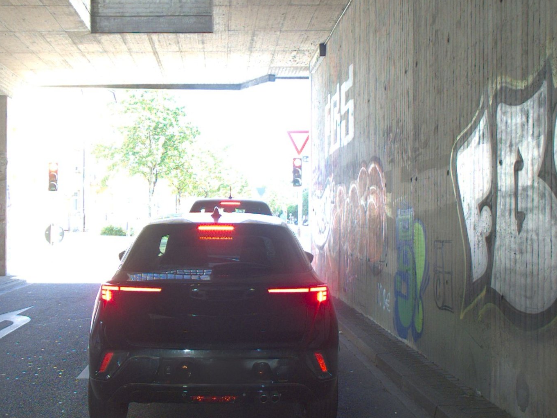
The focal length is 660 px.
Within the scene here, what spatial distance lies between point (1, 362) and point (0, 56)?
9052 mm

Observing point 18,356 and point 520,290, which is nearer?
point 520,290

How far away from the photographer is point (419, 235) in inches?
291

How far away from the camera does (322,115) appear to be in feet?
47.4

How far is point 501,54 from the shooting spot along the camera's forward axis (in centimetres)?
534

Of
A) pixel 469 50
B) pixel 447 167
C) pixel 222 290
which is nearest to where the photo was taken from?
pixel 222 290

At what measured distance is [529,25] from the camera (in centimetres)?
486

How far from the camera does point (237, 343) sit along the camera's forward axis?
14.0 feet

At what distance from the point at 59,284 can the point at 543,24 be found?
12198 millimetres

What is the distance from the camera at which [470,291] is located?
235 inches

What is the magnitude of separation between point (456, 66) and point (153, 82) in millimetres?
11804

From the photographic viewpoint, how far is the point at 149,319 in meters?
4.32

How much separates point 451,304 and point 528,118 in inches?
83.7

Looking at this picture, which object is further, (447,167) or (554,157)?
(447,167)

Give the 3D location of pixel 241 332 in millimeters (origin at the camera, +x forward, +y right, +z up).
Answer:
(4218, -239, -753)

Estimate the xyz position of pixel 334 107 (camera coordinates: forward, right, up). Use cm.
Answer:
(1278, 108, 185)

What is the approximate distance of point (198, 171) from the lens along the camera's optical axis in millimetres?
61706

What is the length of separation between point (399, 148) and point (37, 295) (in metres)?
7.69

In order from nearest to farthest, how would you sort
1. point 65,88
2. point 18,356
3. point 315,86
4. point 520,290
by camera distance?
point 520,290 < point 18,356 < point 315,86 < point 65,88

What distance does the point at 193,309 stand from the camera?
14.0ft

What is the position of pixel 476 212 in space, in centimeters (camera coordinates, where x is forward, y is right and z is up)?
(584, 173, -3)

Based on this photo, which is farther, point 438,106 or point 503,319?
point 438,106

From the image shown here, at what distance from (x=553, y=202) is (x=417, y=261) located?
9.99ft
